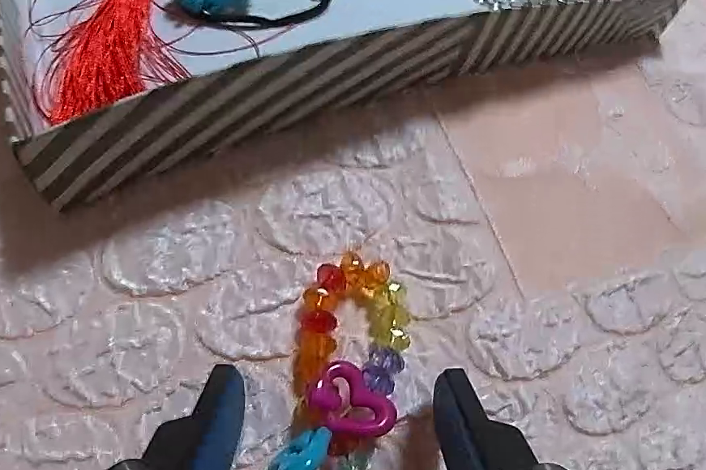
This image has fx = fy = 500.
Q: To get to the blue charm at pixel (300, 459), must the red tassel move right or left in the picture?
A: Right.
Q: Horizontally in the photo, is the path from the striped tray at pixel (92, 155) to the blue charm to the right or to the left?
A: Right.
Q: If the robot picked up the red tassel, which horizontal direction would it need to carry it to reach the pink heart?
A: Right.
